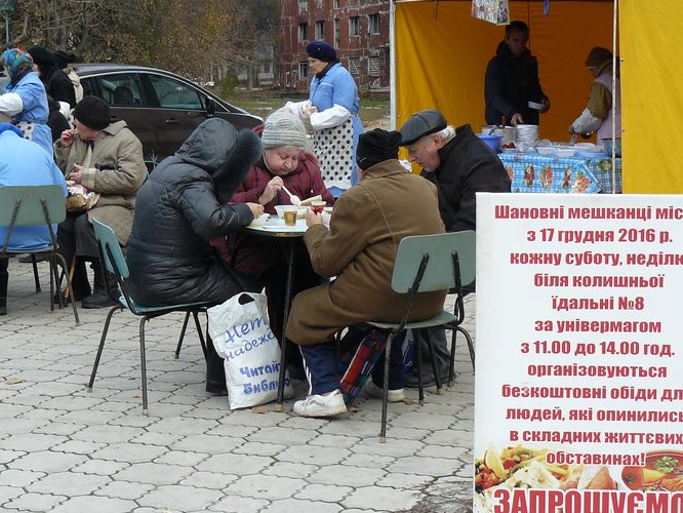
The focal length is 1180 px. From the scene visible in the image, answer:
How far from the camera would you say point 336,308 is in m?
5.49

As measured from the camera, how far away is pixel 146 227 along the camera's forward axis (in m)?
5.93

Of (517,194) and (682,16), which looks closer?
(517,194)

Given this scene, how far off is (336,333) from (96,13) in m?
23.6

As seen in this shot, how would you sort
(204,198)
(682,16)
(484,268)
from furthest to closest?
(682,16) → (204,198) → (484,268)

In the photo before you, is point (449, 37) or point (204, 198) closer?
point (204, 198)

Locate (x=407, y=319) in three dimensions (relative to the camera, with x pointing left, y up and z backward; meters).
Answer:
(-0.31, -0.29, -5.51)

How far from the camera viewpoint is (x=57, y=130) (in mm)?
10218

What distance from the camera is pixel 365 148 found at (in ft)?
17.8

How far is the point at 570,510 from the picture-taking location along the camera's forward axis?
338 centimetres

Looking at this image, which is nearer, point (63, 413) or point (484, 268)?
point (484, 268)

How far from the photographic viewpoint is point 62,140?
8.89 metres

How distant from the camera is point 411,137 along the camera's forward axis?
616 cm

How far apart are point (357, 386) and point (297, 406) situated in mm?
310

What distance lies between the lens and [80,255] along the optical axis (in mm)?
8294

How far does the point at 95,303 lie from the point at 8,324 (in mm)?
746

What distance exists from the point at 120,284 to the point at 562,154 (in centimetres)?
515

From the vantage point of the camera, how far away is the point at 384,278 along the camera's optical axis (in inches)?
213

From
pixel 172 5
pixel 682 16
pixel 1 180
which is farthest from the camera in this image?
pixel 172 5

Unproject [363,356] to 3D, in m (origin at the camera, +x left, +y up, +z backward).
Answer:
(-0.11, -0.49, -5.75)

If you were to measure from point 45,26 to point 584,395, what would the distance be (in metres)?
23.5

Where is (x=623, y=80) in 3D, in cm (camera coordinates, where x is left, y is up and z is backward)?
(-216, 135, -909)

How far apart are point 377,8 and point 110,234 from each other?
2385 inches
